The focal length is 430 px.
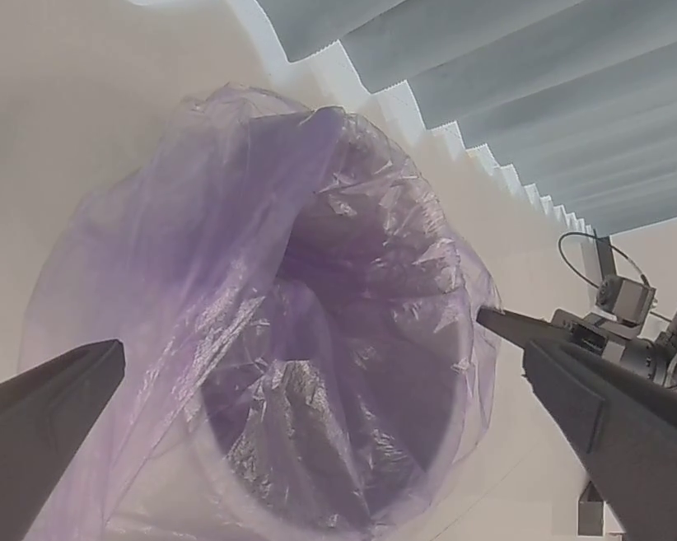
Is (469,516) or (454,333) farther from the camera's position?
(469,516)

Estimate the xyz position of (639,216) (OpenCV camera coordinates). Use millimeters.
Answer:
(1443, -172, 1824)

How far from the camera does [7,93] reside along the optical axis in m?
0.276

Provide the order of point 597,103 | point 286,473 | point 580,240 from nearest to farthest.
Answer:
1. point 286,473
2. point 597,103
3. point 580,240

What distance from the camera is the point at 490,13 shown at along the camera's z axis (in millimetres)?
466

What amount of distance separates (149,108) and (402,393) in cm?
34.6

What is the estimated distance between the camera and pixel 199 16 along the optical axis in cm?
43.1

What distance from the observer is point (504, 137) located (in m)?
0.933

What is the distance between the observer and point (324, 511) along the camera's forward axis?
7.70 inches

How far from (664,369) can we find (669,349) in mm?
17

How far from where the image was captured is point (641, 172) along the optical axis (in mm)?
1210

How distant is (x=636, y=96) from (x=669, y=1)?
0.284 m

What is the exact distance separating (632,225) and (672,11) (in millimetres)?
1853

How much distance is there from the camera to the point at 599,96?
0.708 metres

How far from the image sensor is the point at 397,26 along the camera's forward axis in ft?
1.734

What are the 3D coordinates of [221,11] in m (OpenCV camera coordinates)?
(-0.149, -0.317, 0.455)

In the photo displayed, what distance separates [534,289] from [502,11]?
970 millimetres

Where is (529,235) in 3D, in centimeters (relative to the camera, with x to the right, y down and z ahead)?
(59.2, -8.7, 128.1)

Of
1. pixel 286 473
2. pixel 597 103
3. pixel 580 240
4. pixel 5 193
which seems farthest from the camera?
pixel 580 240

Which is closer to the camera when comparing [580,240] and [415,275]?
[415,275]

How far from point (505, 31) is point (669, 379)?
439 millimetres

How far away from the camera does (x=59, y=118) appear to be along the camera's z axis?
314 millimetres

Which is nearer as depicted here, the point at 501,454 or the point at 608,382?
the point at 608,382
